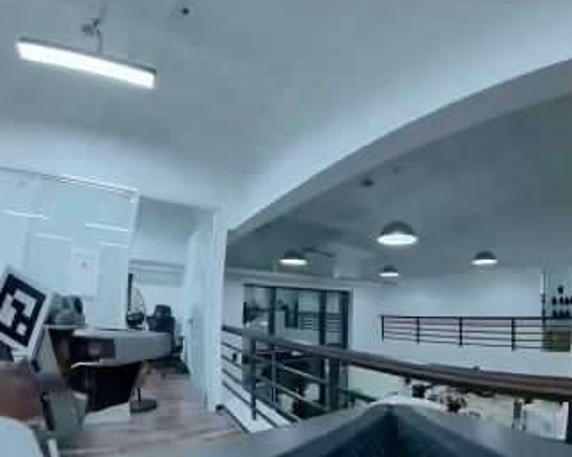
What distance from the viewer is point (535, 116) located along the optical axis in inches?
80.86

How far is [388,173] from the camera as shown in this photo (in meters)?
4.01

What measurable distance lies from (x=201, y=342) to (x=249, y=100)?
9.507 feet

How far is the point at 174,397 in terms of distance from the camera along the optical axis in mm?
3315

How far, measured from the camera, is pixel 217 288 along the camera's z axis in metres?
3.27

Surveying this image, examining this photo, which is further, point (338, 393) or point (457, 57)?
point (338, 393)

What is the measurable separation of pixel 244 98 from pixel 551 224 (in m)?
5.75

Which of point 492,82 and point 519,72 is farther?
point 492,82

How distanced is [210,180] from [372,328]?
18.528 feet

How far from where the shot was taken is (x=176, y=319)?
497.9cm

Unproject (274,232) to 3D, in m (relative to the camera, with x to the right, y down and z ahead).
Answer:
(-0.260, 0.077, 6.249)

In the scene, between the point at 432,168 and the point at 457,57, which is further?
the point at 432,168

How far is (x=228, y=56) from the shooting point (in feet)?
9.10

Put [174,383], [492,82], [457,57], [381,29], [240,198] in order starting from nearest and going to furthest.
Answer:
[492,82] → [457,57] → [381,29] → [240,198] → [174,383]

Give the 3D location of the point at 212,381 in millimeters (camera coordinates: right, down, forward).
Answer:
(-953, 1689, 2973)

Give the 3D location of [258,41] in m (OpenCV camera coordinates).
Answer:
(-0.380, -1.799, 2.563)

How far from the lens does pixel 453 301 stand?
553.7cm

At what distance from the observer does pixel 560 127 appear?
78.64 inches

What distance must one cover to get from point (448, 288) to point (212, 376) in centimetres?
564.6

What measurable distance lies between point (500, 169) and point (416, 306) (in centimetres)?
454.3

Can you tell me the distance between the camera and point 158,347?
14.749ft

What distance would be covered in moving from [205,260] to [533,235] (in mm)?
5910

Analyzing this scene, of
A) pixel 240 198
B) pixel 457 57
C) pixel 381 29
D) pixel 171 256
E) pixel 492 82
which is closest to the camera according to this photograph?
pixel 492 82
